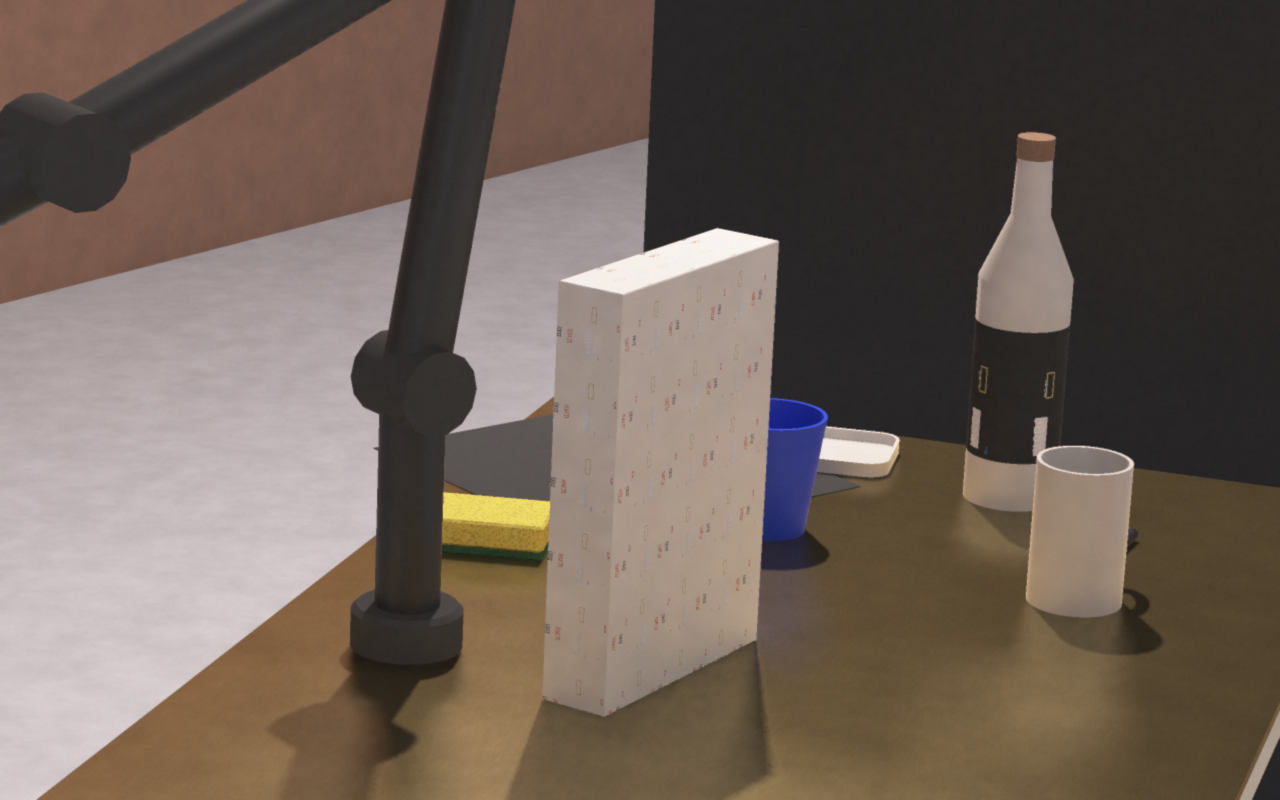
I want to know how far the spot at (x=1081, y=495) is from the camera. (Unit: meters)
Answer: about 2.72 meters
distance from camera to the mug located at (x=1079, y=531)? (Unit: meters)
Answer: about 2.73 meters
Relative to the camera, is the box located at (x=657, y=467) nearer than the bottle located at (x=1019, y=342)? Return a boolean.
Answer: true
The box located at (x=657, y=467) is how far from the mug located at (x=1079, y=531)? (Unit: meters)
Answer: about 0.39 meters
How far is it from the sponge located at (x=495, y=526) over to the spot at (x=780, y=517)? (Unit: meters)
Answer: about 0.23 meters
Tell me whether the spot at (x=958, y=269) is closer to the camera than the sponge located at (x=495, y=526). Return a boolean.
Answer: false
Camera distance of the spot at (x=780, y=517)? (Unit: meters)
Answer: about 2.87 meters
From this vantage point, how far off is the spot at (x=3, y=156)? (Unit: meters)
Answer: about 2.20 meters
